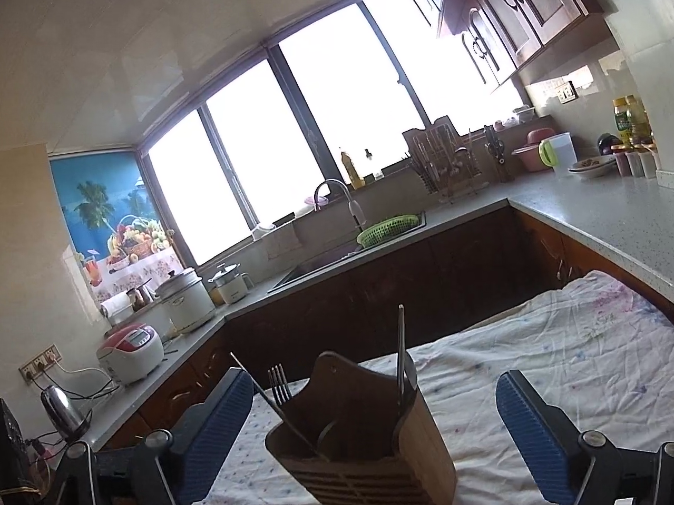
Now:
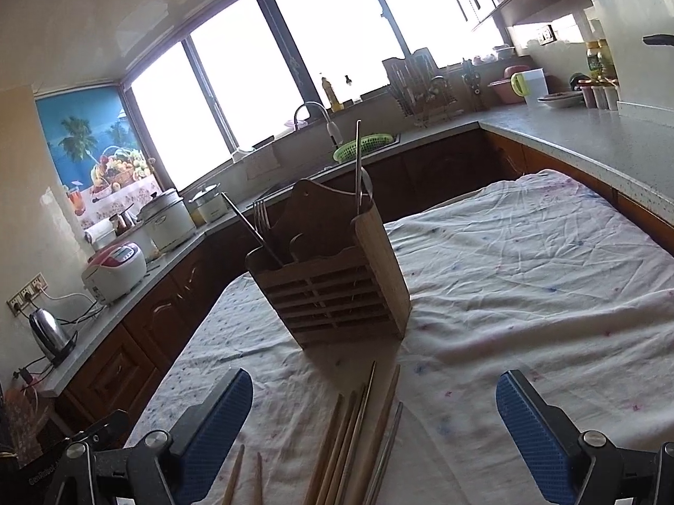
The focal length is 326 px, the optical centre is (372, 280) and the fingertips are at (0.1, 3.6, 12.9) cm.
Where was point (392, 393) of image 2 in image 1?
out of view
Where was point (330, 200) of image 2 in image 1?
[362, 376]
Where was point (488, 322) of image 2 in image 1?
out of view
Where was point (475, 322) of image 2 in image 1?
out of view
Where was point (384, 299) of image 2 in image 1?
[429, 496]
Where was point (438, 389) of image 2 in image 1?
out of view
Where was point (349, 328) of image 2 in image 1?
out of view
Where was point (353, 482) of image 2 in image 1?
out of view
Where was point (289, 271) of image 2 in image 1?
[319, 465]
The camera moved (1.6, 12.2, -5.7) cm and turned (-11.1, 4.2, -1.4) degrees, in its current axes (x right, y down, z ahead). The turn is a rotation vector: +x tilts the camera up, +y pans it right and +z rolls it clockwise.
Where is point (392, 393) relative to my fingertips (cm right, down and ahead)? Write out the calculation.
Same point in image 1: out of view, so can't triangulate
Estimated depth ≈ 28.4 cm
Right of the camera ≈ 1.9 cm
Down from the camera ≈ 10.3 cm
Offset = (right, down, depth) − fingertips = (1.9, 10.3, 28.4) − (0.1, 3.6, 12.9) = (1.8, 6.7, 15.5) cm
Between the fingers? no
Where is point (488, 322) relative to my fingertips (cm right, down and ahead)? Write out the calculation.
Same point in image 1: out of view, so can't triangulate
Estimated depth ≈ 31.2 cm
Right of the camera ≈ 11.7 cm
Down from the camera ≈ 4.2 cm
Offset = (right, down, depth) − fingertips = (11.7, 4.2, 31.2) − (0.1, 3.6, 12.9) = (11.6, 0.6, 18.3) cm
Between the fingers? no
